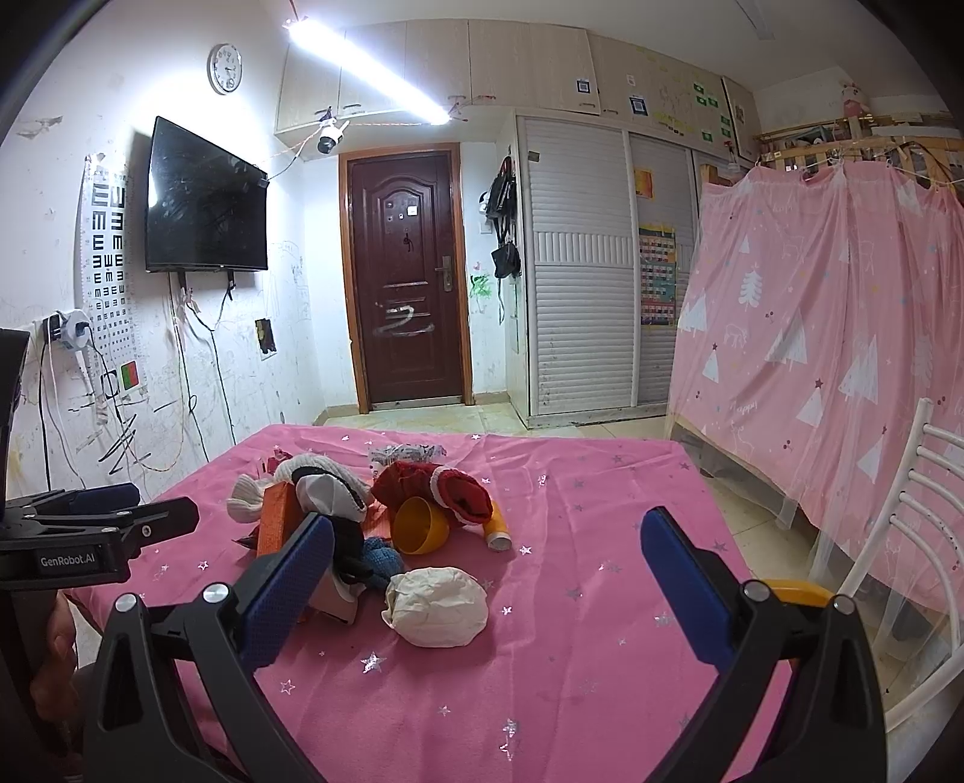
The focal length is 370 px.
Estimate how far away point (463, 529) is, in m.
0.280
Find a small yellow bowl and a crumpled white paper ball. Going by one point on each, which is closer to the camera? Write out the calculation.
Small yellow bowl: at (419, 530), depth ≈ 25.8 cm
Crumpled white paper ball: at (437, 604), depth ≈ 16.9 cm
Comparison: 16.9 < 25.8
Closer to the camera: crumpled white paper ball
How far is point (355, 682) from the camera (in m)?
0.147
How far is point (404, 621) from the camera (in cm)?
16.1
